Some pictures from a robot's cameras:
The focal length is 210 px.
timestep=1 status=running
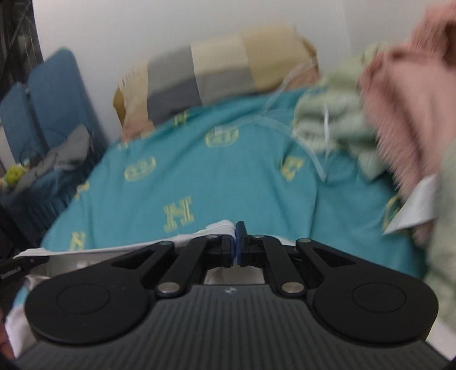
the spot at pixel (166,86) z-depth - 60.9 centimeters
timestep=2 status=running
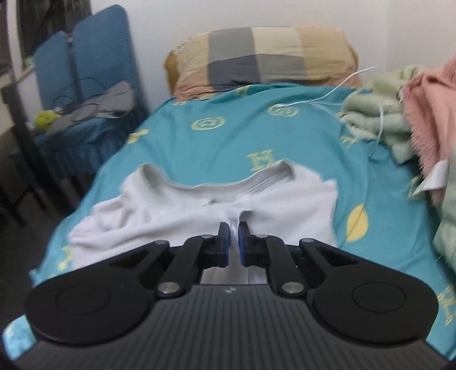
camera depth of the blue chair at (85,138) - 66.9 centimeters
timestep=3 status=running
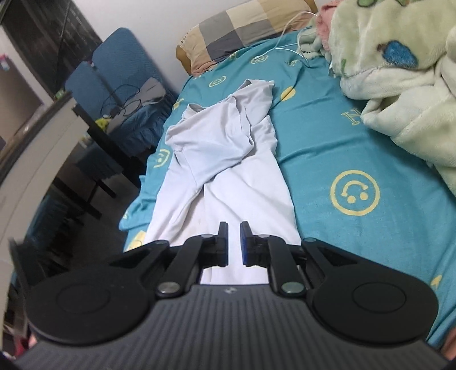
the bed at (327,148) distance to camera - 32.4 centimeters
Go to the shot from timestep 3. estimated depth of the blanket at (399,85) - 21.2 centimeters
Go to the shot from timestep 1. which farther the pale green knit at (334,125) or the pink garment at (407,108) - The pale green knit
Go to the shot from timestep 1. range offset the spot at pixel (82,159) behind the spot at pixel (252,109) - 15.4 centimeters
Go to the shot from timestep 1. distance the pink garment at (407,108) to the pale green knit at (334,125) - 17.4 centimeters
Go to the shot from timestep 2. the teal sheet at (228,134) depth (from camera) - 42.2 centimeters
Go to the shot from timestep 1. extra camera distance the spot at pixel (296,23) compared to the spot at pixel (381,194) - 48.0 centimeters
